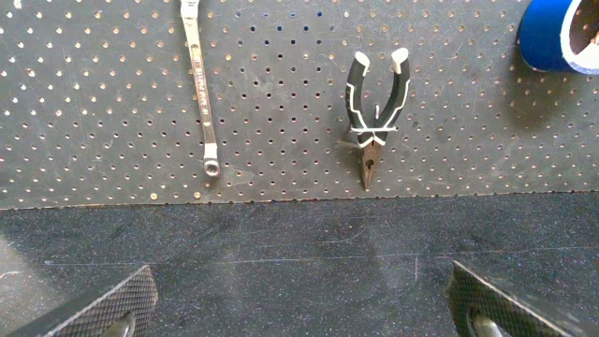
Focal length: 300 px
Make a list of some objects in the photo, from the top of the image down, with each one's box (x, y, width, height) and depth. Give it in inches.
gray pegboard: [0, 0, 599, 209], 12.5 in
silver wrench: [181, 0, 39, 177], 13.0 in
blue tape roll: [519, 0, 80, 74], 10.8 in
black pliers: [345, 48, 65, 142], 12.2 in

